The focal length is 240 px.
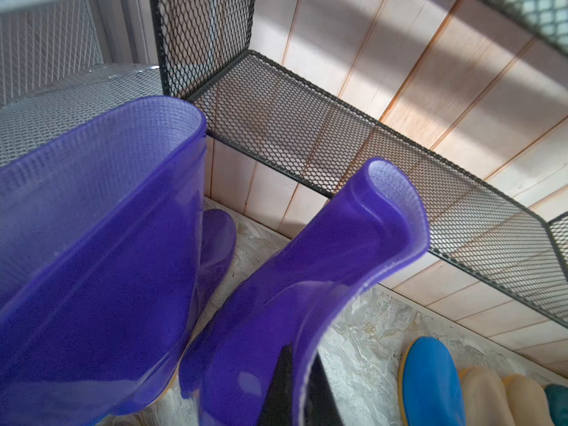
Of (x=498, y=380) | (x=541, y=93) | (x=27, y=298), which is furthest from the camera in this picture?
(x=498, y=380)

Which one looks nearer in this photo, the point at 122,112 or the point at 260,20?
the point at 122,112

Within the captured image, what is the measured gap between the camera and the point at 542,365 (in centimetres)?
44.8

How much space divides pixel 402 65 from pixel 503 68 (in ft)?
0.265

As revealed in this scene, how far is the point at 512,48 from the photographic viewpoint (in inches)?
7.20

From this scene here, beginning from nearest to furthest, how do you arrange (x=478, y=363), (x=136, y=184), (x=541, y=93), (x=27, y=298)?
(x=27, y=298)
(x=136, y=184)
(x=541, y=93)
(x=478, y=363)

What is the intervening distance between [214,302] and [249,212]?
6.21 inches

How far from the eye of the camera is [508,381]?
1.207 feet

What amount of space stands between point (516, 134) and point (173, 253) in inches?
12.35

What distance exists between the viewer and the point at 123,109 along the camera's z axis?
0.120 m

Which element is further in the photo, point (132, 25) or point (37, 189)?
point (132, 25)

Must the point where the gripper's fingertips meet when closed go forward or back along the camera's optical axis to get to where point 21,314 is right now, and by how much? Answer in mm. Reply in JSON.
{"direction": "back", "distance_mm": 24}

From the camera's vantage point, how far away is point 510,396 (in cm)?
34.9

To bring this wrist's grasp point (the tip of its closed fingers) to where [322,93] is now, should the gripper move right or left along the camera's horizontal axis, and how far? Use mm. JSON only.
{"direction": "right", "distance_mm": 31}

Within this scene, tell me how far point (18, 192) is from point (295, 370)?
10.9 centimetres

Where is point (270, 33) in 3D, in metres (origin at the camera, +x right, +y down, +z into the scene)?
(-0.012, -0.164, 0.237)

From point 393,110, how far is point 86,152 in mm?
253

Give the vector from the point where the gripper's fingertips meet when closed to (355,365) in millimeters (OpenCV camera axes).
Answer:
(100, 159, 248)

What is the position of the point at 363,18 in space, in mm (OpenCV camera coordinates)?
(69, -157, 205)

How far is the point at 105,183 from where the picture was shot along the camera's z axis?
4.16 inches

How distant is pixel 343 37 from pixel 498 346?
0.579 metres

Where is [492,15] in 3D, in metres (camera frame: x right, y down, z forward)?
(0.162, -0.143, 0.177)

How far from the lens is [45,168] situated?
0.095 metres

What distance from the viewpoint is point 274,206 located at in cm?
40.8

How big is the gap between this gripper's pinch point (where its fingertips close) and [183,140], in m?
0.107

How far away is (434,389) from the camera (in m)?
0.297

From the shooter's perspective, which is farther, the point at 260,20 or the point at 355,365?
the point at 355,365
